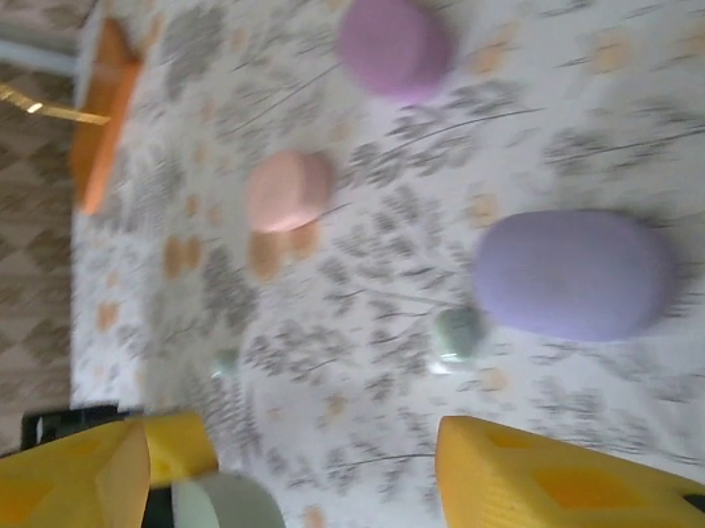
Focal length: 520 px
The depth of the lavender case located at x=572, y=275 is 153 millimeters.
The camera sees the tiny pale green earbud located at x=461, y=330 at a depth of 204 millimeters.
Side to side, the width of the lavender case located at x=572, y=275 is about 39 millimeters.
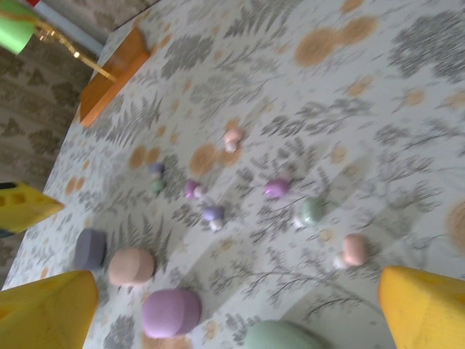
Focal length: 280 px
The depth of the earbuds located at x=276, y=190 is 245 millimeters.
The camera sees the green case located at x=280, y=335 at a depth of 188 millimeters.
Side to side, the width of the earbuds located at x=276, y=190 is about 21 millimeters.
